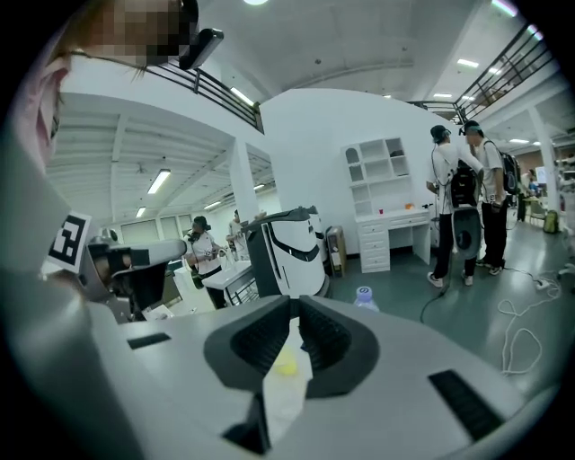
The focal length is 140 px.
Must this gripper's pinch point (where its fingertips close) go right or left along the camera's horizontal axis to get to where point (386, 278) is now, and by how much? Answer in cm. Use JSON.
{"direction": "right", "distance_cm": 116.3}

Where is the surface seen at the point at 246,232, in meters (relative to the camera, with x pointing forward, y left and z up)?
(1.298, 0.467, -0.041)

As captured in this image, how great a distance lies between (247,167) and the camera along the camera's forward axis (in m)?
1.818

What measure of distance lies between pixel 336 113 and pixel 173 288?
4.666m

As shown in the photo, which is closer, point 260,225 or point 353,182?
point 260,225

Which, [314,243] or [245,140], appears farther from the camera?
[245,140]

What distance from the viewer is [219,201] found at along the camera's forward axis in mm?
5019

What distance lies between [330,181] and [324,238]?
942mm

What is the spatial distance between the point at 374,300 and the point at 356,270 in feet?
2.185

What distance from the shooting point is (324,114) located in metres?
1.943

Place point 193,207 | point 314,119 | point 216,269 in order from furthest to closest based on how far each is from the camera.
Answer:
point 193,207
point 314,119
point 216,269

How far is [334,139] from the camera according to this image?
6.476ft

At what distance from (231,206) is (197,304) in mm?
4134

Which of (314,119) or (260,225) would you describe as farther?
(314,119)

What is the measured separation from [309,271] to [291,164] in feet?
6.419

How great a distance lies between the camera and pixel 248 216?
1776mm

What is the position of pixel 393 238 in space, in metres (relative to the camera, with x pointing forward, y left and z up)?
(1.942, -1.648, -0.172)

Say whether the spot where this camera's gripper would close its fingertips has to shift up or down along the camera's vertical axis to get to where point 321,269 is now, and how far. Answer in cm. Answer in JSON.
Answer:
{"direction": "down", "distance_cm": 38.7}

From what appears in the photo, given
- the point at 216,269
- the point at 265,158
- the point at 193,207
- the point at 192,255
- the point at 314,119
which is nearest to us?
the point at 192,255

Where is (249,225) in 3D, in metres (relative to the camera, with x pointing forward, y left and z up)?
(1.283, 0.434, 0.022)

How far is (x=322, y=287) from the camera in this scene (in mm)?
1304

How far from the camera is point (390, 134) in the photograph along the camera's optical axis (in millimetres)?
1617

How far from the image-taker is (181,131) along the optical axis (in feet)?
4.373

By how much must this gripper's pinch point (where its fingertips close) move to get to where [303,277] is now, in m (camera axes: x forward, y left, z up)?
(1.060, -0.093, -0.387)

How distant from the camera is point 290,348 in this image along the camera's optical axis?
12.84 inches

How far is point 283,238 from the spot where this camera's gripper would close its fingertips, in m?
1.055

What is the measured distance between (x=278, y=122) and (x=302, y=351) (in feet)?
10.476
